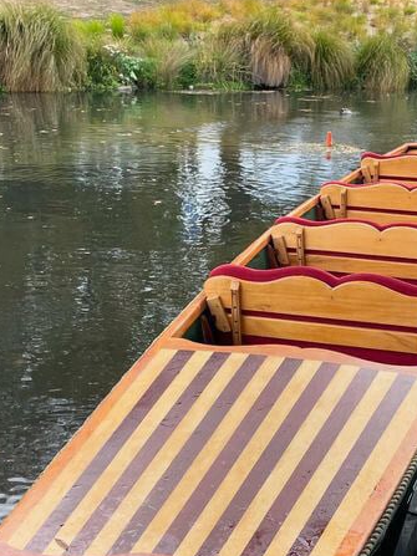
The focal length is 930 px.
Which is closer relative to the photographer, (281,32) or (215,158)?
(215,158)

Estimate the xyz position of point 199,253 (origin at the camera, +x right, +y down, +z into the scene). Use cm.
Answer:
(-6, -19, 740)

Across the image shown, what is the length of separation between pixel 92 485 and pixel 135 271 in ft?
13.5

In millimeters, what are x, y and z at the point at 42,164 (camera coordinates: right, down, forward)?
(-1883, -1291, 11052)

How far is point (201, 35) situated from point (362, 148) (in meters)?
8.42

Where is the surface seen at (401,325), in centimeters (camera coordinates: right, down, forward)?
(82, 20, 391)

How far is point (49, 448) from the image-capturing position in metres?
4.25

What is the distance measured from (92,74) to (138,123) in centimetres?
416

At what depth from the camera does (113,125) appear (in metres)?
14.1

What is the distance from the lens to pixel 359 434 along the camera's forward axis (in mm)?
3004

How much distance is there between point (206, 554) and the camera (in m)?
2.55

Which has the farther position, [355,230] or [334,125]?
[334,125]

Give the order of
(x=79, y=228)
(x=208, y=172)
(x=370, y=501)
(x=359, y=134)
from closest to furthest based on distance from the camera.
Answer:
(x=370, y=501)
(x=79, y=228)
(x=208, y=172)
(x=359, y=134)

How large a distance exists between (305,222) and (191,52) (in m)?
14.3

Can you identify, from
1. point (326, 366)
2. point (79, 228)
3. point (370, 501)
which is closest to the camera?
point (370, 501)

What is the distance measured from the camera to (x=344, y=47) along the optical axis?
19.6 metres

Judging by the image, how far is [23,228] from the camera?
8.21 m

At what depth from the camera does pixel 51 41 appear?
1730 cm

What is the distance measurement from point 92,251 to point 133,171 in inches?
133

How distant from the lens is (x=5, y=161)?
11.3m

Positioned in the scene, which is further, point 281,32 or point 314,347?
point 281,32

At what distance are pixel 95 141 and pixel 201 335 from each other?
351 inches

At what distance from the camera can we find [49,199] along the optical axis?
933cm
